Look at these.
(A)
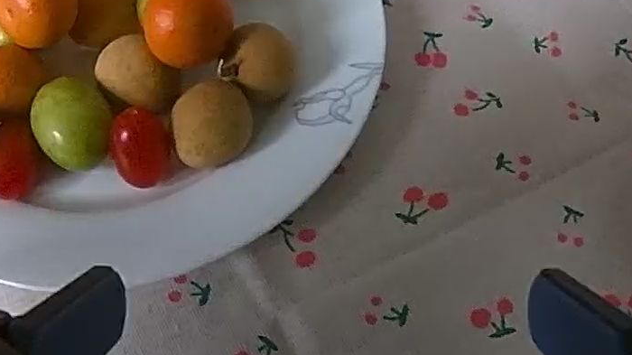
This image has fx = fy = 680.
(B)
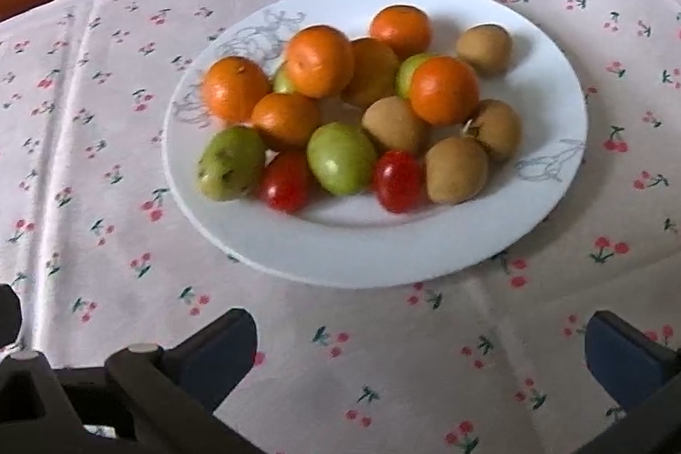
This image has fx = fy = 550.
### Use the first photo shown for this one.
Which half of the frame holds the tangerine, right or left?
left

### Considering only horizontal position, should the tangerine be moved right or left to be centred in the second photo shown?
left

